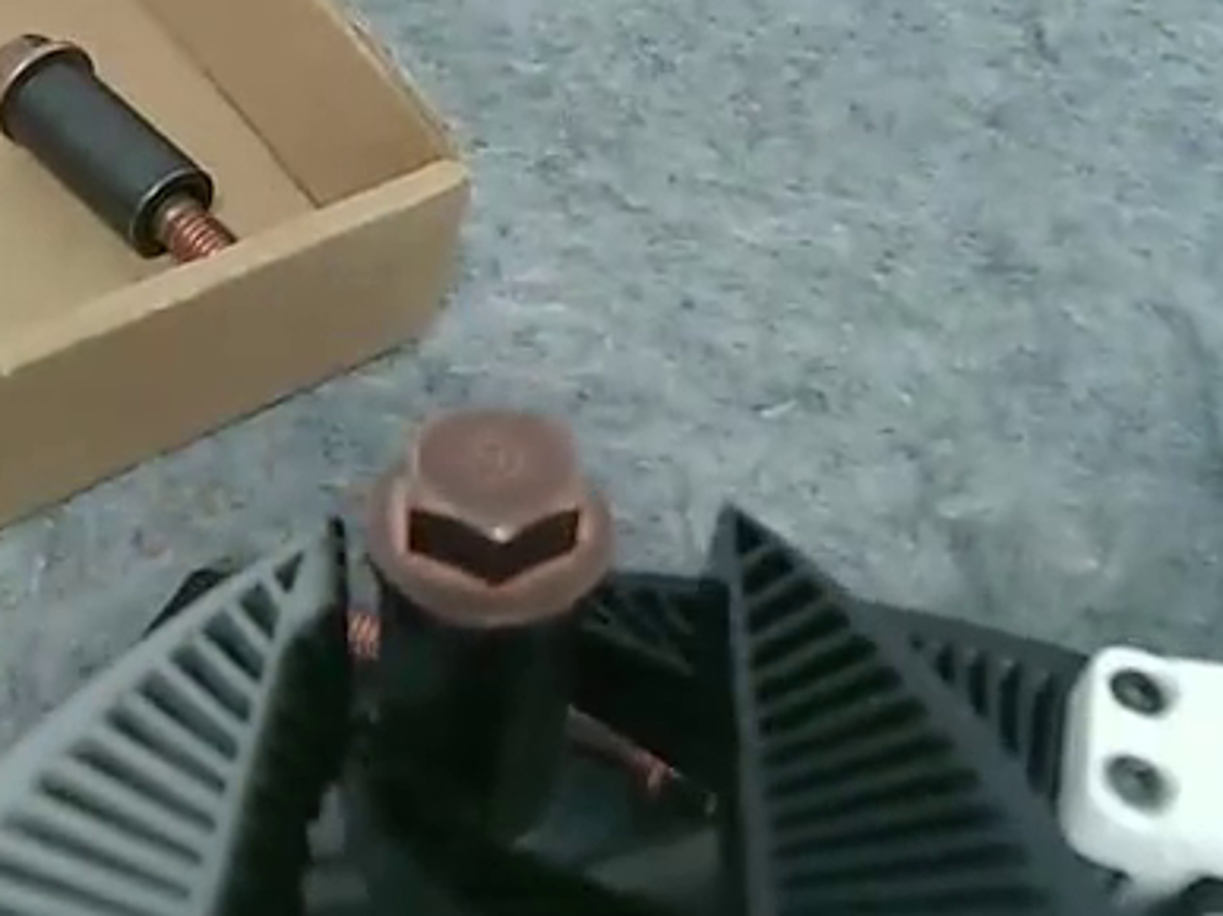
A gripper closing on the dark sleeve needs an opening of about 1.6 cm.
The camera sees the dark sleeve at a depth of 11.5 cm.
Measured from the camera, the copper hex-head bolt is 10.7 cm away.
